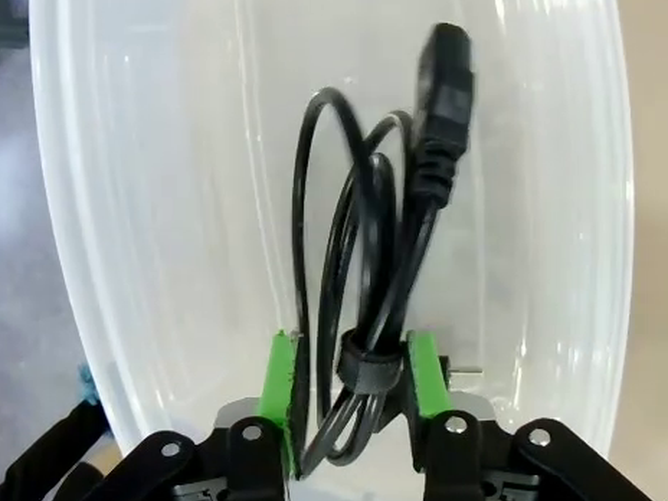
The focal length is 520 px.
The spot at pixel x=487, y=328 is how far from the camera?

11 inches

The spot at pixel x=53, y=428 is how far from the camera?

50 inches

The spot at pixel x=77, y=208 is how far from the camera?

8 inches

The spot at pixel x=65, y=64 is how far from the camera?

7 inches

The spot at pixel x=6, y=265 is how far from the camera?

63 inches

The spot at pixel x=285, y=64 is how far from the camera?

10 inches

